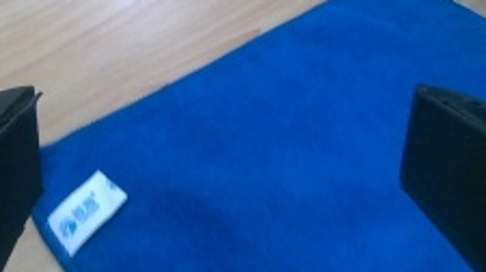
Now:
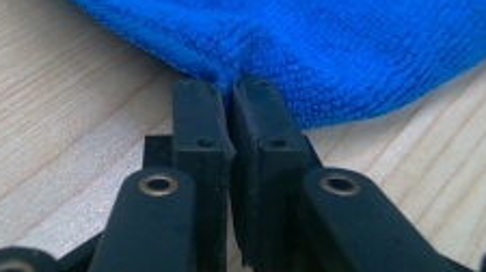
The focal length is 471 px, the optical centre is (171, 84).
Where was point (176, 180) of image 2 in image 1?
on the gripper
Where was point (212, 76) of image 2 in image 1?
out of view
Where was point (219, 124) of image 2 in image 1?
on the gripper
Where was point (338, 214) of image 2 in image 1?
on the gripper
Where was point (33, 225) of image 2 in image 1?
out of view
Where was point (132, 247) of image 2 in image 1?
on the gripper
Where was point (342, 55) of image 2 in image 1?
out of view
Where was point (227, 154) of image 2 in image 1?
on the gripper
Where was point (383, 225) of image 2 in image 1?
on the gripper
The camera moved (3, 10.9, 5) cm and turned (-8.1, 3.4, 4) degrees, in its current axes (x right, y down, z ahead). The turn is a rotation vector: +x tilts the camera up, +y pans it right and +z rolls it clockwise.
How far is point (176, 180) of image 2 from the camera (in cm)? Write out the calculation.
Same point in image 1: it moves with the camera, so can't triangulate
Depth ≈ 7.2 cm
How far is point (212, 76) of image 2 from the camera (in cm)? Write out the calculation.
Same point in image 1: out of view, so can't triangulate
Depth ≈ 10.2 cm
